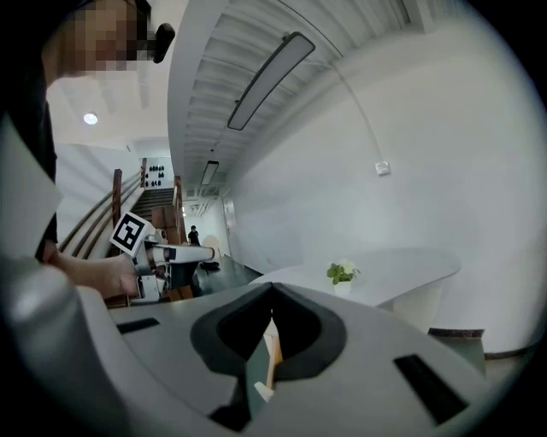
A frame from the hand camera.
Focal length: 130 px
sensor-to-point (336,142) distance - 40 in
point (382,281) depth - 18 in
range to point (301,114) - 50 in
point (259,288) vs point (217,149) closest - Point (259,288)
point (239,187) depth - 110 in
depth to point (339,247) - 45 in
